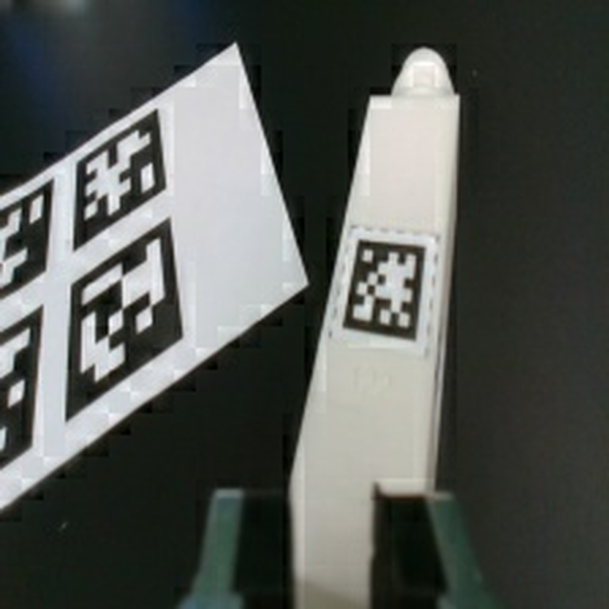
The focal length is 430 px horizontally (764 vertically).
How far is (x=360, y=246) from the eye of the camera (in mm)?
136

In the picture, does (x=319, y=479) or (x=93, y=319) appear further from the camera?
(x=93, y=319)

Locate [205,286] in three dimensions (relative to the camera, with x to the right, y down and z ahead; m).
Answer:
(-0.043, -0.003, 0.179)

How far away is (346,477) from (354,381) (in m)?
0.016

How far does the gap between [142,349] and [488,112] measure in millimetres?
157

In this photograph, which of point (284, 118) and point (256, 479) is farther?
point (284, 118)

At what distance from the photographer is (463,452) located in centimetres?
12.8

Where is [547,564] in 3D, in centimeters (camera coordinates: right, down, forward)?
(6.2, 3.9, 11.2)

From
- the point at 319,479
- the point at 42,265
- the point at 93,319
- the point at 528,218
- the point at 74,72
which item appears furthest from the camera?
the point at 74,72

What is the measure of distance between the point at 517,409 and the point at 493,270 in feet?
0.110

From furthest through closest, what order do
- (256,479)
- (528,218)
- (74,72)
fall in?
(74,72)
(528,218)
(256,479)

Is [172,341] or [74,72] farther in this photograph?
[74,72]

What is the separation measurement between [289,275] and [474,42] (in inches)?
4.65

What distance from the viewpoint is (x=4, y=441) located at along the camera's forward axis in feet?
0.544

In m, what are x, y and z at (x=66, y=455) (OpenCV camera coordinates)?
(-0.088, 0.032, 0.157)

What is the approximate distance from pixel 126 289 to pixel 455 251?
5.41 inches

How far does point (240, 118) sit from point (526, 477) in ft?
0.540

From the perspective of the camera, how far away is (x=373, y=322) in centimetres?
12.2

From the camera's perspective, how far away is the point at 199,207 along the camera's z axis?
0.202 meters

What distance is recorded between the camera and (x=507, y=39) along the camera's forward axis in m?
0.208

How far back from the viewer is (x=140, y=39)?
0.291 m

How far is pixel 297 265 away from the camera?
0.570ft

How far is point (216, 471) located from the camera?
0.142m
